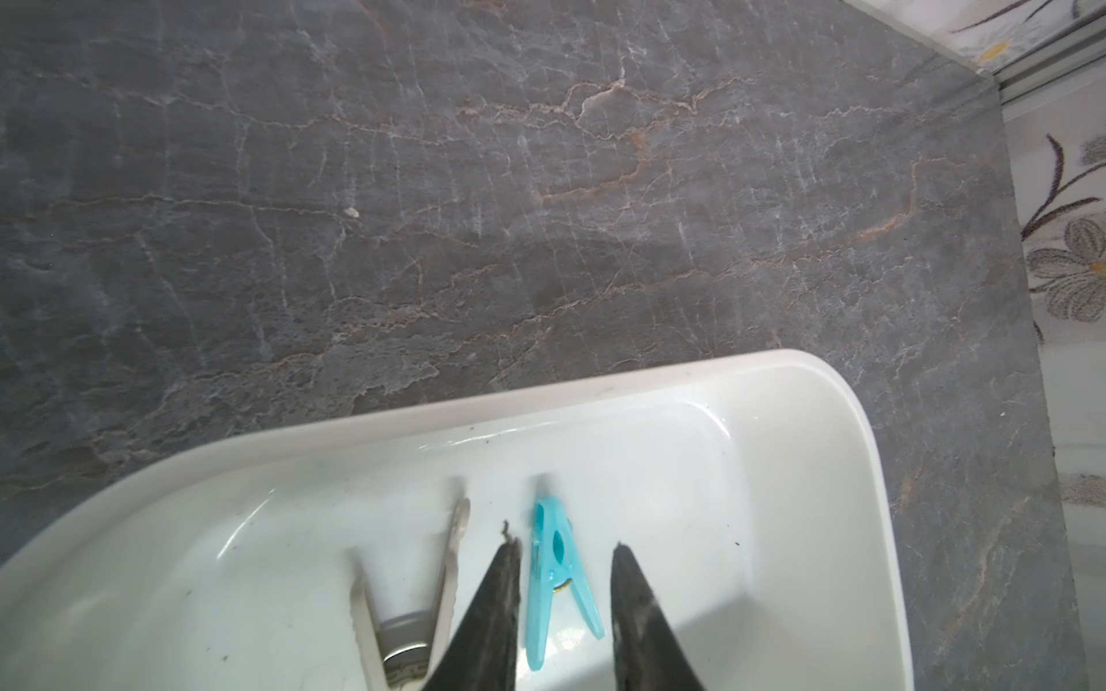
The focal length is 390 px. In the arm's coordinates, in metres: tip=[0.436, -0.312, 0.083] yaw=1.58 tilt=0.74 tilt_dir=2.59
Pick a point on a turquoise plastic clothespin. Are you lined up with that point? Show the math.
Turquoise plastic clothespin: at (540, 588)
Spot straight below the gripper: (494, 502)
Offset right in the picture: about 0.015 m
Offset up in the picture: about -0.028 m
Picture right, in the arm's axes = (cos(yaw), sin(yaw)) = (cos(1.58), sin(1.58)) = (-0.009, 1.000)
Picture up, in the arm's axes = (-sin(yaw), cos(yaw)) = (-1.000, -0.009)
Move = offset right * picture right + offset up * picture up = 0.015 * (-0.009, 1.000) + (-0.028) * (-1.000, -0.009) = (0.028, 0.015) m
Goal = tip + move = (0.436, -0.312) + (0.028, 0.015) = (0.464, -0.297) m
Length of the move = sqrt(0.028^2 + 0.015^2) = 0.032 m
Lined up (within 0.02 m)? 0.032 >= 0.02, so no
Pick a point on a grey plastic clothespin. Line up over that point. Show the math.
Grey plastic clothespin: at (448, 562)
Spot straight below the gripper: (494, 502)
Offset right in the picture: about -0.017 m
Offset up in the picture: about -0.017 m
Picture right, in the arm's axes = (cos(yaw), sin(yaw)) = (cos(1.58), sin(1.58)) = (-0.009, 1.000)
Picture up, in the arm's axes = (-sin(yaw), cos(yaw)) = (-1.000, -0.009)
Move = offset right * picture right + offset up * picture up = -0.017 * (-0.009, 1.000) + (-0.017) * (-1.000, -0.009) = (0.017, -0.017) m
Goal = tip + move = (0.436, -0.312) + (0.017, -0.017) = (0.453, -0.329) m
Length of the move = sqrt(0.017^2 + (-0.017)^2) = 0.024 m
Lined up before the move (within 0.02 m)? 0.024 >= 0.02, so no
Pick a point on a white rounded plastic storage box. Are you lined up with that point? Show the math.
White rounded plastic storage box: at (861, 431)
Spot straight below the gripper: (494, 502)
Offset right in the picture: about 0.122 m
Offset up in the picture: about 0.025 m
Picture right, in the arm's axes = (cos(yaw), sin(yaw)) = (cos(1.58), sin(1.58)) = (-0.009, 1.000)
Picture up, in the arm's axes = (-sin(yaw), cos(yaw)) = (-1.000, -0.009)
Move = offset right * picture right + offset up * picture up = 0.122 * (-0.009, 1.000) + 0.025 * (-1.000, -0.009) = (-0.026, 0.122) m
Goal = tip + move = (0.436, -0.312) + (-0.026, 0.122) = (0.410, -0.190) m
Length of the move = sqrt((-0.026)^2 + 0.122^2) = 0.125 m
Lined up (within 0.02 m)? 0.125 >= 0.02, so no
